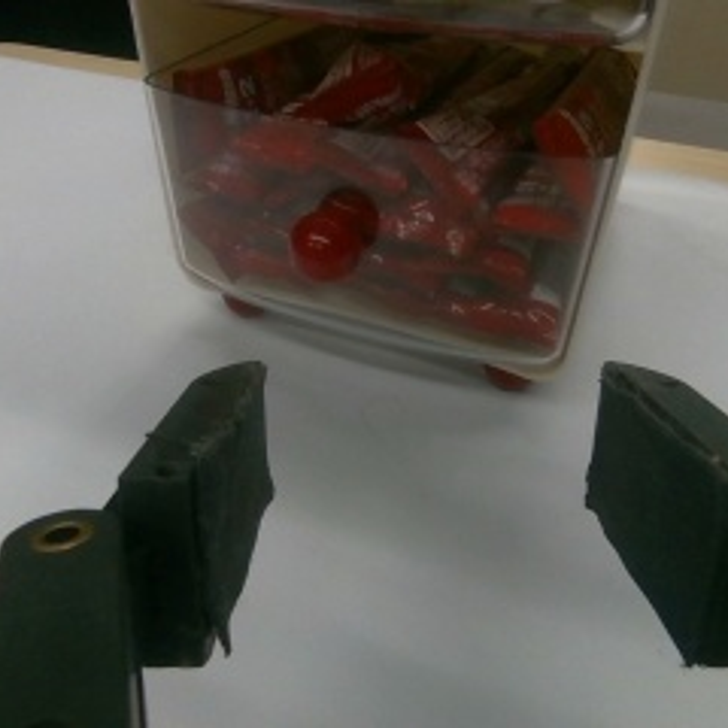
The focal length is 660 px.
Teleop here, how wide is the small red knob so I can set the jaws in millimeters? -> 17 mm
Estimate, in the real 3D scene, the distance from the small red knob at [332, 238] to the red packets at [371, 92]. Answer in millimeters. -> 44 mm
